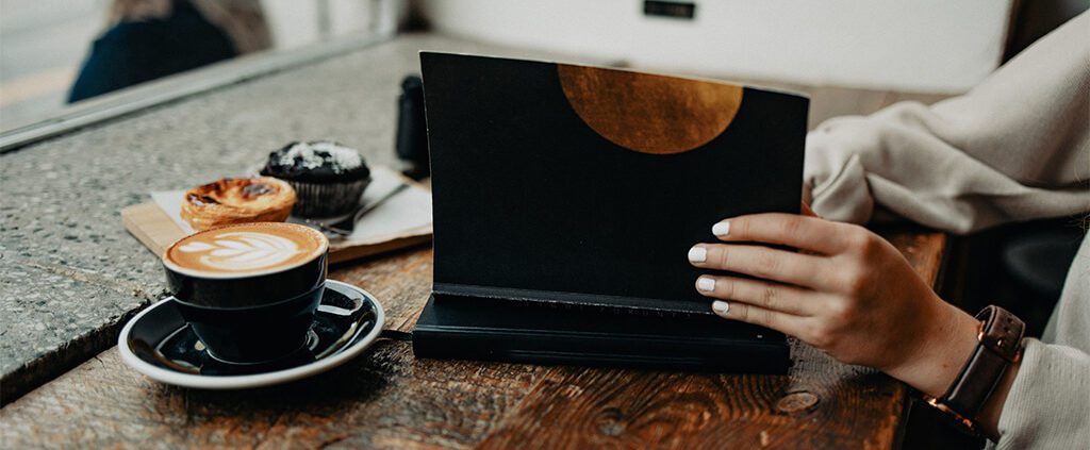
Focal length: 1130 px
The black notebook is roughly 20.7 centimeters across.
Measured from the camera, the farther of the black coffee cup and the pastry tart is the pastry tart.
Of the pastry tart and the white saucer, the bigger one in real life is the white saucer.
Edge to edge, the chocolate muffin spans 7.4 centimeters.
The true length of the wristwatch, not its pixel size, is 7.0 centimeters.
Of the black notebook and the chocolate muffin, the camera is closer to the black notebook.
